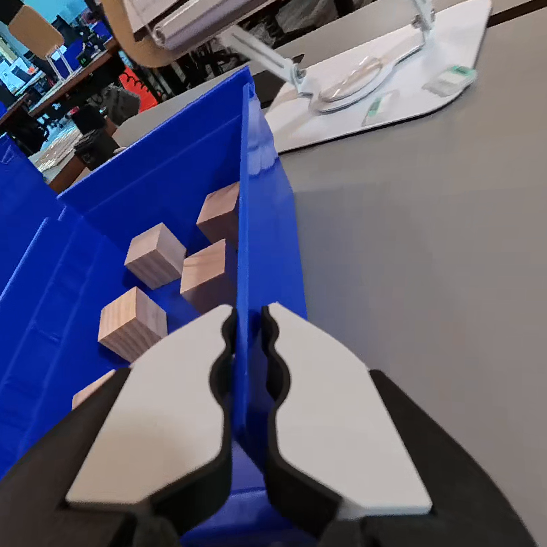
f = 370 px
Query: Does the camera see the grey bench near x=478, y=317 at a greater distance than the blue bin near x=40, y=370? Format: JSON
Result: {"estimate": false}
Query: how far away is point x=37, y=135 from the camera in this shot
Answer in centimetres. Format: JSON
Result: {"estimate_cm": 401.8}
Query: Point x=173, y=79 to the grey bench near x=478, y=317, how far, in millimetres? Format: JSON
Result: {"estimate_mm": 2794}
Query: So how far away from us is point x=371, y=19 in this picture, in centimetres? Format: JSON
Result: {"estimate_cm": 51.5}
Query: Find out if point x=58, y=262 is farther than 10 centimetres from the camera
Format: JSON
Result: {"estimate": true}
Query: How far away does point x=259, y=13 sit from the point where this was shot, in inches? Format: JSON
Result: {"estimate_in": 82.2}
